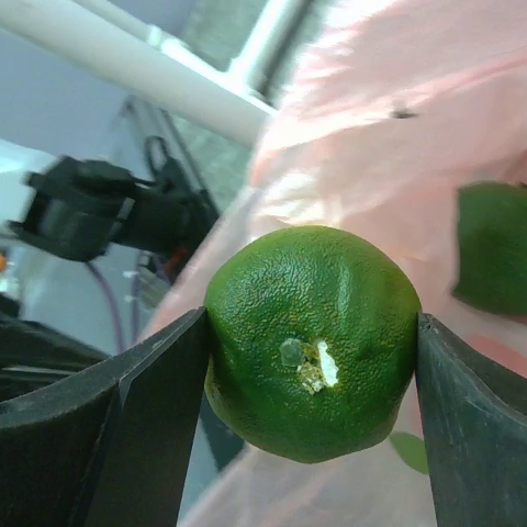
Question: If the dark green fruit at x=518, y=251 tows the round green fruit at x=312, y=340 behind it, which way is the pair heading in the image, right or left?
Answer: right

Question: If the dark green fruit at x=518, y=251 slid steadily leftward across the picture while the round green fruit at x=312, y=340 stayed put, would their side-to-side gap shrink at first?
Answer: yes

